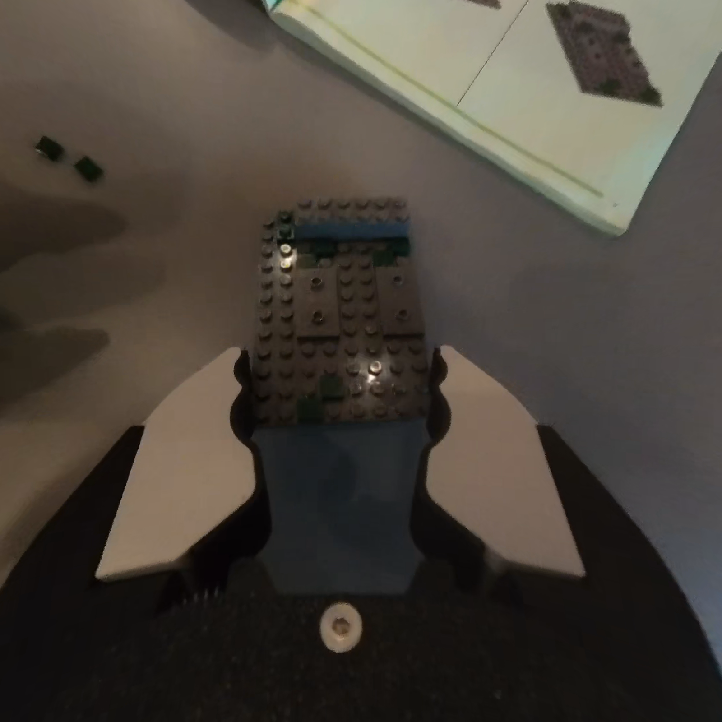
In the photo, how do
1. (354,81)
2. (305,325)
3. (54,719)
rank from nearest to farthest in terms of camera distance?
(54,719)
(305,325)
(354,81)

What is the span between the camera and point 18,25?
0.166 meters

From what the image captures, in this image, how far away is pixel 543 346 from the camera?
0.171 meters

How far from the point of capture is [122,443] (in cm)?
8.1

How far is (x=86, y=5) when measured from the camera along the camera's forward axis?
6.75 inches

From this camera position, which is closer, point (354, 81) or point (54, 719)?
point (54, 719)

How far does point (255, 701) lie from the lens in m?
0.041

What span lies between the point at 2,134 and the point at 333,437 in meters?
0.199

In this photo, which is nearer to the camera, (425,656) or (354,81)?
(425,656)

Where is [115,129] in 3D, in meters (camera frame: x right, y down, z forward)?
(-0.112, -0.105, 0.163)

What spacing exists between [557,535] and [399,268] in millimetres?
110

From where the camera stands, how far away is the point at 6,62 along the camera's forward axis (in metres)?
0.162

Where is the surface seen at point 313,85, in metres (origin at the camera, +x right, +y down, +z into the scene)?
(-0.023, -0.132, 0.179)

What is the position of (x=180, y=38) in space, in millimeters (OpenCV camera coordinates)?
(-87, -154, 175)

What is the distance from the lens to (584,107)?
0.626 ft

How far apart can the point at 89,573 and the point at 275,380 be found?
0.260ft

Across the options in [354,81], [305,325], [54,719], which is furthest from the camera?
[354,81]

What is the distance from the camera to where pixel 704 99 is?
0.203 metres

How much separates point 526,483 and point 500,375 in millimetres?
96

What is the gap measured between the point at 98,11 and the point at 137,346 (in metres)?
0.164

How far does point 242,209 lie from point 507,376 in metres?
0.142

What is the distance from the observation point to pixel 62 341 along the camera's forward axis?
0.478 feet
